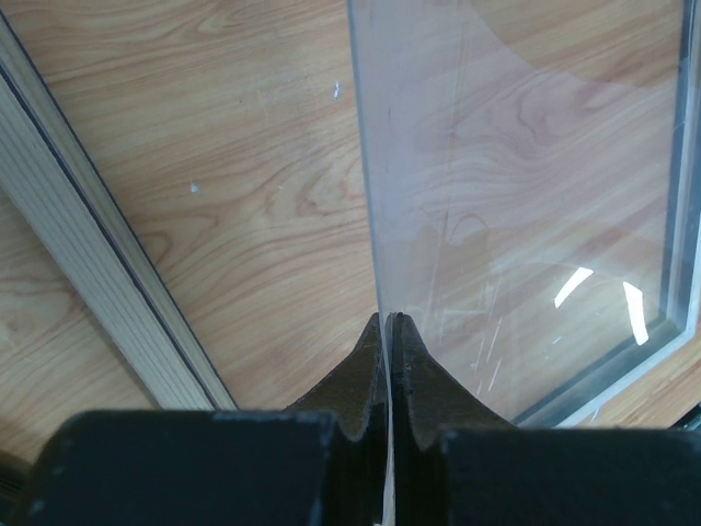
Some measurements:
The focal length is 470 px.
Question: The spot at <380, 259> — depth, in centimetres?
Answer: 22.2 centimetres

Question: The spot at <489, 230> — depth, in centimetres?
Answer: 24.3 centimetres

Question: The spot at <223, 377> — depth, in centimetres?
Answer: 21.0 centimetres

